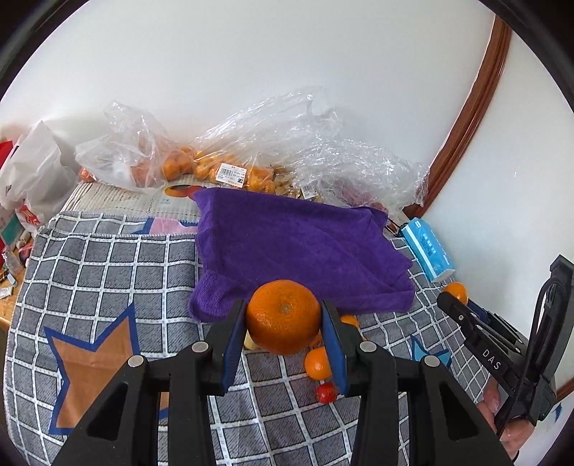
The red cherry tomato at (326, 393) closer than 50 centimeters to the lens? Return a boolean.
true
Looking at this photo, what's the depth of the purple towel at (297, 247), in centimetres?
Roughly 34.9 centimeters from the viewpoint.
The checked cloth at (107, 257): less than 10 centimeters from camera? Return a boolean.
false
Quick one: depth of point (323, 372), in centimetres?
Its depth is about 19.8 centimeters.
Where along the depth axis is point (186, 153), counting from the camera, in centimetres?
38.4 centimeters from the camera.
So how far away from us is point (385, 257) in this picture, in centimetres?
I'd say 39.0 centimeters.
